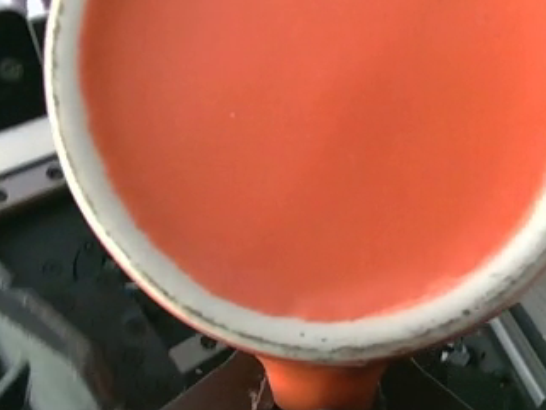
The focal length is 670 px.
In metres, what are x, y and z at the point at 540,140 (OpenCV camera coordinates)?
(0.030, -0.007, 0.072)

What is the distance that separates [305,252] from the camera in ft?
0.24

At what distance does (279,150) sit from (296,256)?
1.2cm

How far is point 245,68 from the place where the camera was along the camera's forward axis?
0.08 m

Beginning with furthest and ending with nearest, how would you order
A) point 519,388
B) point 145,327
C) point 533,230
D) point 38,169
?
point 519,388 > point 38,169 > point 145,327 > point 533,230

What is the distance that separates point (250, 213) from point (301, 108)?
13 millimetres

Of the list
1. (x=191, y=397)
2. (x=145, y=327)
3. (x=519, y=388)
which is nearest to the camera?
(x=191, y=397)

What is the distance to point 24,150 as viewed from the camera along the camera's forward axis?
0.25 metres

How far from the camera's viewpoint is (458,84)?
74 mm

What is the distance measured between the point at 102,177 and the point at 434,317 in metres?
0.04

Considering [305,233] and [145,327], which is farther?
[145,327]

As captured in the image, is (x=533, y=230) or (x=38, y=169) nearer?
(x=533, y=230)

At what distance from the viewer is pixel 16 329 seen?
15.5 centimetres

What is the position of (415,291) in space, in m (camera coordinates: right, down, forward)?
(0.016, 0.010, 0.072)

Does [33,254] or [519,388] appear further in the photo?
[519,388]

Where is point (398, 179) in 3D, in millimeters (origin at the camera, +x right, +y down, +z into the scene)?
(14, -3, 74)

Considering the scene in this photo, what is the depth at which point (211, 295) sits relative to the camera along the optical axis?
0.249 ft

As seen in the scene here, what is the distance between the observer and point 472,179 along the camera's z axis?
7.3 centimetres

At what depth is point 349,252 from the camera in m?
0.07

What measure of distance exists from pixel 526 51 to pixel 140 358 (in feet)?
0.56

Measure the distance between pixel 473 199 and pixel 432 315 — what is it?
14 millimetres

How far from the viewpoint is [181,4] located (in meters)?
0.08

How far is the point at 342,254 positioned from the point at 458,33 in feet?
0.09
